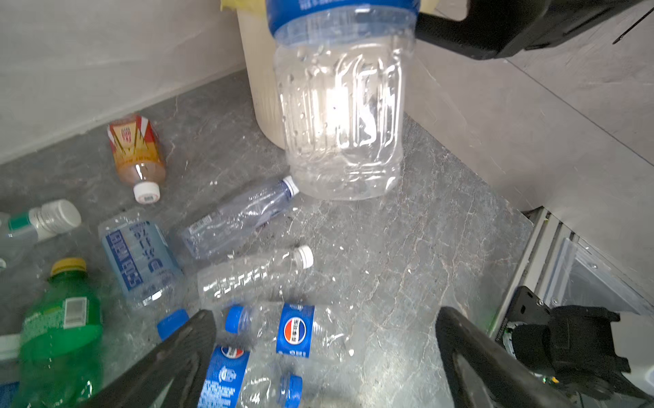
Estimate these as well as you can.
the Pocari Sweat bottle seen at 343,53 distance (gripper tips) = 10.3 centimetres
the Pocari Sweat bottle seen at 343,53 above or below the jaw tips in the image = above
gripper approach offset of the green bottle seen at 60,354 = 8.0 centimetres
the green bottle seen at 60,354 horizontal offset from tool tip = 26.8 centimetres to the left
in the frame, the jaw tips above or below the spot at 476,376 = above
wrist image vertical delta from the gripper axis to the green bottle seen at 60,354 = 15.3 centimetres down
